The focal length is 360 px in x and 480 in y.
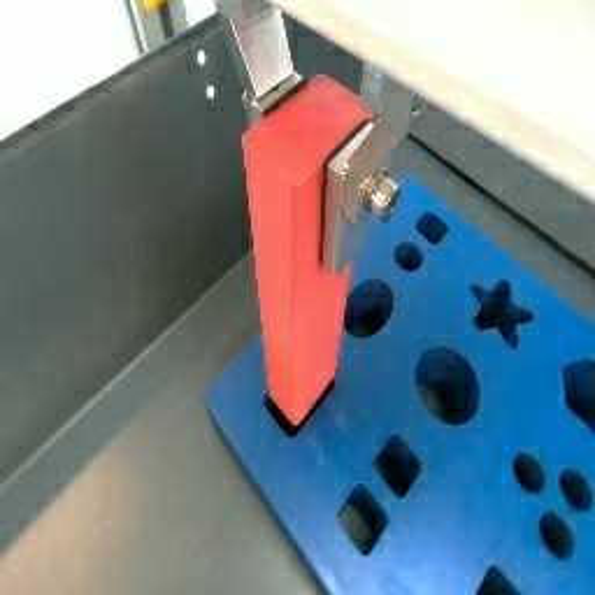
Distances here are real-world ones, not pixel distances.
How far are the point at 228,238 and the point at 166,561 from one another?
19.8cm

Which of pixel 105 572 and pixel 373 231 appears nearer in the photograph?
pixel 105 572

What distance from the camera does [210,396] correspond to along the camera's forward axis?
239 mm

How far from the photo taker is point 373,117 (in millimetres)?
117

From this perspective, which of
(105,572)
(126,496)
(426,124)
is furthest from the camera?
(426,124)

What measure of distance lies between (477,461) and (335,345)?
0.352 feet

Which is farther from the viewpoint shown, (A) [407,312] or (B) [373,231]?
(B) [373,231]

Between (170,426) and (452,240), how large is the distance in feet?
0.819

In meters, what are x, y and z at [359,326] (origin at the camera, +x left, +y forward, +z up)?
(-0.058, 0.308, -0.019)

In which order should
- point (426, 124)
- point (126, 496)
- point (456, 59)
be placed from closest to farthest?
point (456, 59), point (126, 496), point (426, 124)

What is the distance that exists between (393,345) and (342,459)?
0.071m

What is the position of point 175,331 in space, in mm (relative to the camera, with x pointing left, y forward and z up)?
(101, 316, -22)

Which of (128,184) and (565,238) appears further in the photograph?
(565,238)

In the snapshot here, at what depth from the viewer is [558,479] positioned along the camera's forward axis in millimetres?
215

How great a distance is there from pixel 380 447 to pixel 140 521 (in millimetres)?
170

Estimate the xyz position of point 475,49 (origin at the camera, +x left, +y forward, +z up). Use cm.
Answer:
(-3.4, 6.7, 3.5)

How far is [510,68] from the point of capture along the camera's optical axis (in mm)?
64

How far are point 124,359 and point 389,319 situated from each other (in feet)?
0.698

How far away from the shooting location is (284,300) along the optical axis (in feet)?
0.479

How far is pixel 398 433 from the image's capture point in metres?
0.227

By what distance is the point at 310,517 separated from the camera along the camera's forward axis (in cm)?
20.8

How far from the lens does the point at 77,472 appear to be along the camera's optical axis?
0.266 meters

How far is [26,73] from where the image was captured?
0.272 metres
